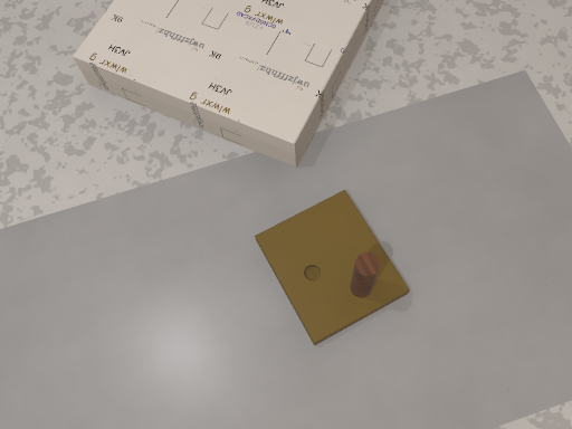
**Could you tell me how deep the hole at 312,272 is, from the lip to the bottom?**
0.4 cm

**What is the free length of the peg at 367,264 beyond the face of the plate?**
4.4 cm

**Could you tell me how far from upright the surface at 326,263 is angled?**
90 degrees

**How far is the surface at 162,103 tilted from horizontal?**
90 degrees

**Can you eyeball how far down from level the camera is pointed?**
67 degrees

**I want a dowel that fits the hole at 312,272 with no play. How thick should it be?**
1.0 cm

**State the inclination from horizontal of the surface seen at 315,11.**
0 degrees

